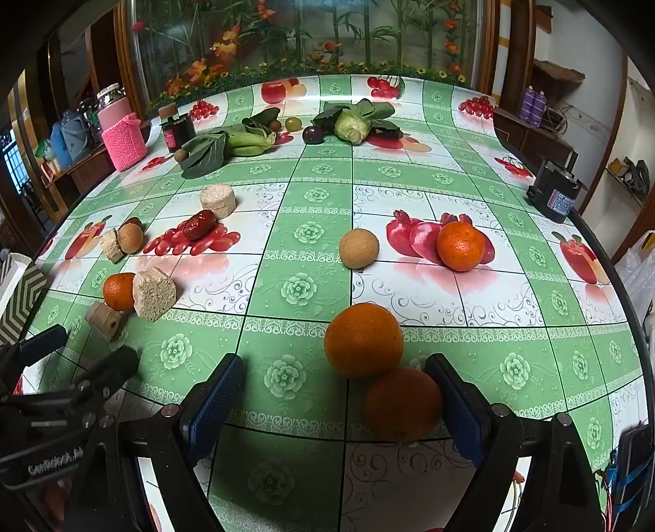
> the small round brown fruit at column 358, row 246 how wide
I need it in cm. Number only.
2.3
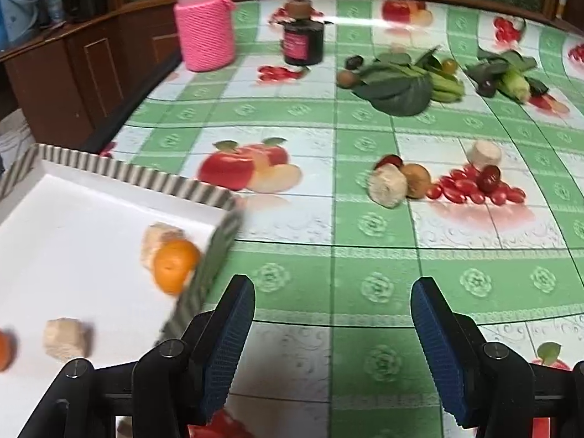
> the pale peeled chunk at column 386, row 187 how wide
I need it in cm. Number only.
3.0
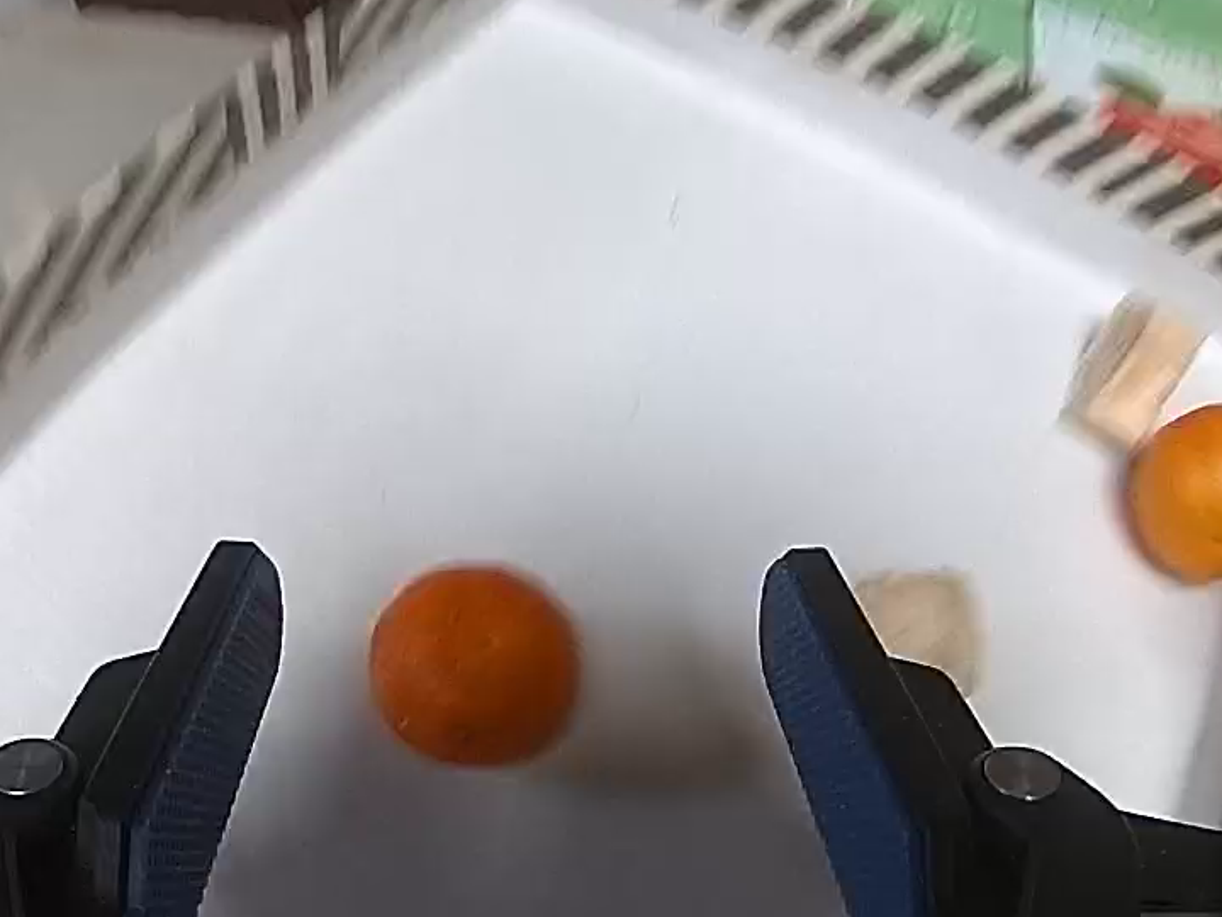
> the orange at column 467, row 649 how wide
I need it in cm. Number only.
3.0
